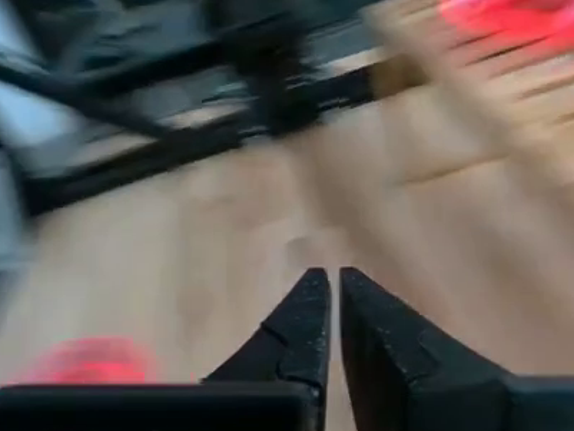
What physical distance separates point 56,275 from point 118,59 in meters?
0.522

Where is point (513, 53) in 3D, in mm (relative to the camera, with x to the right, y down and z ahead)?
(117, -84, 237)

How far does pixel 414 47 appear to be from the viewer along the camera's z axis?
0.281 m

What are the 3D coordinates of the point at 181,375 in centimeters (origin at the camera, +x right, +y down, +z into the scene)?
(-7.9, 11.9, 34.7)

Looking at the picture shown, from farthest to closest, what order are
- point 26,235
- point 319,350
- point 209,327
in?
1. point 26,235
2. point 209,327
3. point 319,350

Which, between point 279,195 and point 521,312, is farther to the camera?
point 279,195

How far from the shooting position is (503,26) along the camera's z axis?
0.239 metres

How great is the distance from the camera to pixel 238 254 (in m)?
0.439

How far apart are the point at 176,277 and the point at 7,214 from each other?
11.42 inches

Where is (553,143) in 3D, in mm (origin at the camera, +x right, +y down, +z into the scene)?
(99, -27, 171)

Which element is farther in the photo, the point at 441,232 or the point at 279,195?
the point at 279,195

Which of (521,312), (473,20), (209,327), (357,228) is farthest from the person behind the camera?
(357,228)

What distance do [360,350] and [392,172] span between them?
406mm

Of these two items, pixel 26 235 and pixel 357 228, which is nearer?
pixel 357 228

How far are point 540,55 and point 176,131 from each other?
47.3 cm

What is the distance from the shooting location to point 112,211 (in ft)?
1.869

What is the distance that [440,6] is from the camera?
330 mm

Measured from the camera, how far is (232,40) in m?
0.534

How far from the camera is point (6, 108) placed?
549mm

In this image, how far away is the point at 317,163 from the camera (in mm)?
526

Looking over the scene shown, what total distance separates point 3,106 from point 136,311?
322 millimetres

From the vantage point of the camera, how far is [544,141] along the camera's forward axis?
17.4 centimetres
